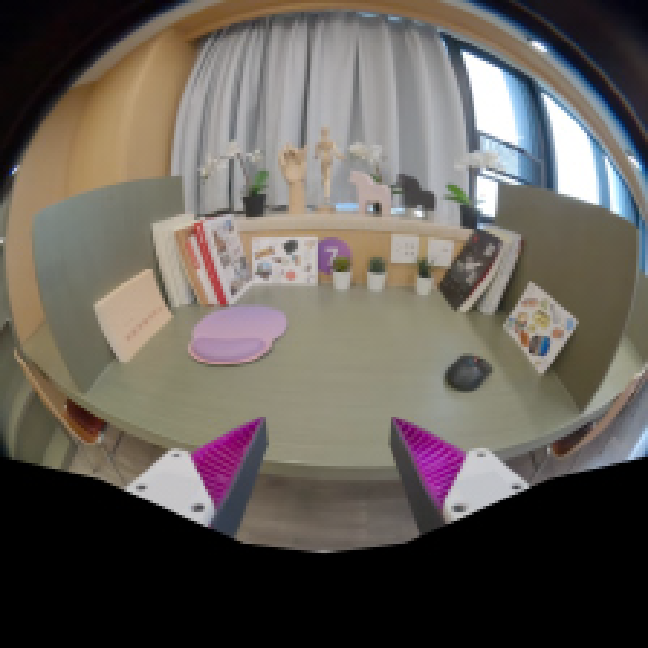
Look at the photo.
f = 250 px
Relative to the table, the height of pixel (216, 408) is 0.0 cm.
